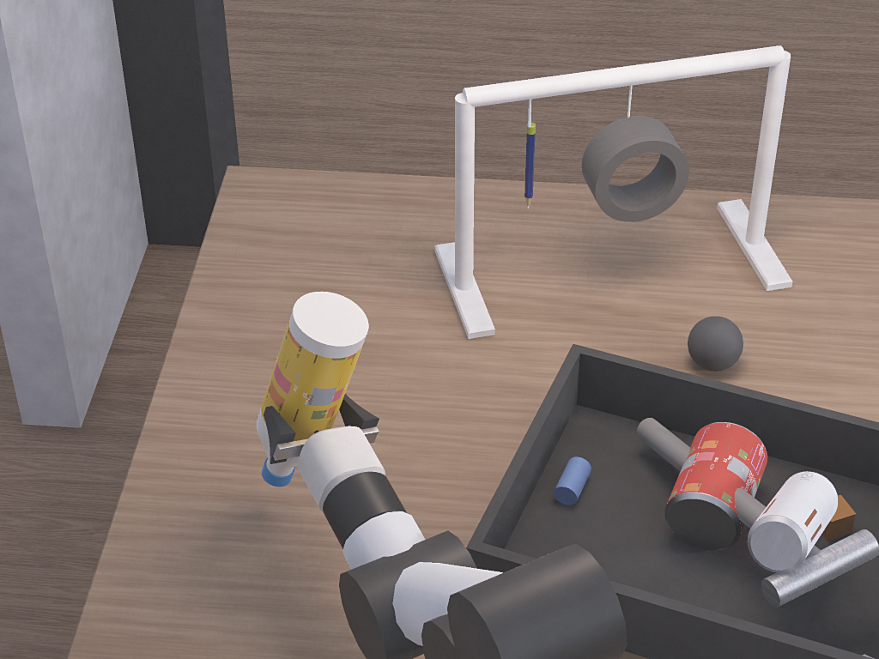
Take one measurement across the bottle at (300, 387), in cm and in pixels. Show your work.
True size ≈ 6.7 cm
Edges: (270, 378), (340, 401)
Size in pixels = √((340 − 270)² + (401 − 378)²) = 74 px
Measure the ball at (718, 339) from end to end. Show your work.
True size ≈ 5.7 cm
Edges: (696, 362), (734, 324)
Size in pixels = √((734 − 696)² + (362 − 324)²) = 54 px
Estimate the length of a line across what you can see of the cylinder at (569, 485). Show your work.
True size ≈ 5.0 cm
Edges: (561, 503), (583, 458)
Size in pixels = √((583 − 561)² + (503 − 458)²) = 50 px
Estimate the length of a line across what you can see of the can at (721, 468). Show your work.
True size ≈ 12.5 cm
Edges: (693, 545), (738, 425)
Size in pixels = √((738 − 693)² + (545 − 425)²) = 128 px
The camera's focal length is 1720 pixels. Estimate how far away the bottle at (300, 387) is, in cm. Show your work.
Distance = focal length × true size ÷ size in pixels = 1720 × 6.7 ÷ 74 = 155.7 cm
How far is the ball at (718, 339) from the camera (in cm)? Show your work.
Distance = focal length × true size ÷ size in pixels = 1720 × 5.7 ÷ 54 = 181.6 cm
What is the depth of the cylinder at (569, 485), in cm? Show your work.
Distance = focal length × true size ÷ size in pixels = 1720 × 5.0 ÷ 50 = 172.0 cm
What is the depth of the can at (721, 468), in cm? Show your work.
Distance = focal length × true size ÷ size in pixels = 1720 × 12.5 ÷ 128 = 168.0 cm
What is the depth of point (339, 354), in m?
1.508
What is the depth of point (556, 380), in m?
1.716
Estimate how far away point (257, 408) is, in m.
1.796
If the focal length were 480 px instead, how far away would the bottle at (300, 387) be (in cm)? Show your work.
Distance = focal length × true size ÷ size in pixels = 480 × 6.7 ÷ 74 = 43.5 cm
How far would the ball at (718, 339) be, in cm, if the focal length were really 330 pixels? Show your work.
Distance = focal length × true size ÷ size in pixels = 330 × 5.7 ÷ 54 = 34.8 cm
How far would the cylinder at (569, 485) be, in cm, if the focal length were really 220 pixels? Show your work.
Distance = focal length × true size ÷ size in pixels = 220 × 5.0 ÷ 50 = 22.0 cm
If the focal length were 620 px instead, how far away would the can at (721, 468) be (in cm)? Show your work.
Distance = focal length × true size ÷ size in pixels = 620 × 12.5 ÷ 128 = 60.5 cm
